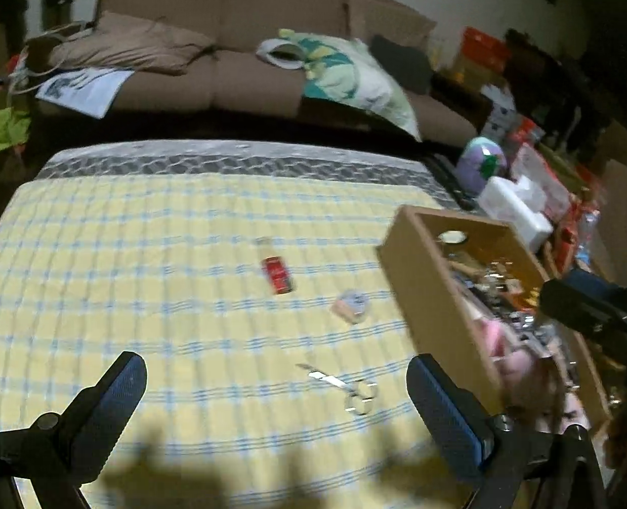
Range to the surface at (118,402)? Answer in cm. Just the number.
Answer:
7.4
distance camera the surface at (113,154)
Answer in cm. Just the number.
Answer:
42.5
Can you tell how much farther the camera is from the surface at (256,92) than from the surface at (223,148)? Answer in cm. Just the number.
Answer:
37.4
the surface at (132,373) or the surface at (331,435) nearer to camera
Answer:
surface at (132,373)
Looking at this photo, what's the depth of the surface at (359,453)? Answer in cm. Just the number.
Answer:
23.4
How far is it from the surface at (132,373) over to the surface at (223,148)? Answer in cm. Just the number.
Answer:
49.5
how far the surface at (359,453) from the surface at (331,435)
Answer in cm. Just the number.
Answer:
3.1
